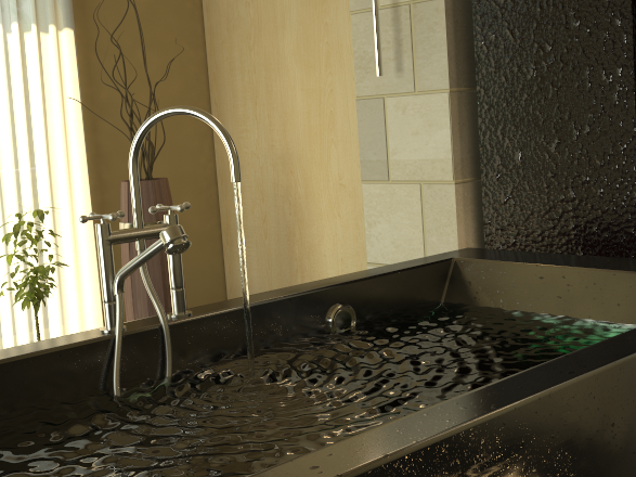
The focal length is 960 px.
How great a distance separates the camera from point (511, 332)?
2.23m

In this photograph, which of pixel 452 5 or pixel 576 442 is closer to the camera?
pixel 576 442

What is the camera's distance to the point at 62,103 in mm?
4266

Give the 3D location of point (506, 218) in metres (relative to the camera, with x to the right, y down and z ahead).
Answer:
(0.62, -0.07, 3.10)

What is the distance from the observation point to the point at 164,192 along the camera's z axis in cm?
374

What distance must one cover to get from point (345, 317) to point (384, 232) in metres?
1.13

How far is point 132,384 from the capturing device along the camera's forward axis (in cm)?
205

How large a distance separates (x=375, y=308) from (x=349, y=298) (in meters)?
0.10

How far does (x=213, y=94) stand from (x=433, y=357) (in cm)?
296

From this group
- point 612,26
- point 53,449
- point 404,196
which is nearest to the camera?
point 53,449

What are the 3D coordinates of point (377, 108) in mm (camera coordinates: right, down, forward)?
(216, -468, 3460)

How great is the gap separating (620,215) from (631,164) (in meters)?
0.16

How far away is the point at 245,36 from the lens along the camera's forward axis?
452 cm

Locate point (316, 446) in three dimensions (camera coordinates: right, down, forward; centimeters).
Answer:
(0, 34, 157)

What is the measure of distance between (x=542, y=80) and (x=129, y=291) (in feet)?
5.84

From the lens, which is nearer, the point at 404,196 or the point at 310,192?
the point at 404,196

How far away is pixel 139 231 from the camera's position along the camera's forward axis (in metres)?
2.08

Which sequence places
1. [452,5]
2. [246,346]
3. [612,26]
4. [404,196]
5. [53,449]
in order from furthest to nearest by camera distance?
[404,196] → [452,5] → [612,26] → [246,346] → [53,449]

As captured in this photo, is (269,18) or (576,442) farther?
(269,18)

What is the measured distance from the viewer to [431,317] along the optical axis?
2474 millimetres

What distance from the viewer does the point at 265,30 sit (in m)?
4.40

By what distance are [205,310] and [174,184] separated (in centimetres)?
256

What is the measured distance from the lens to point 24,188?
13.6 ft
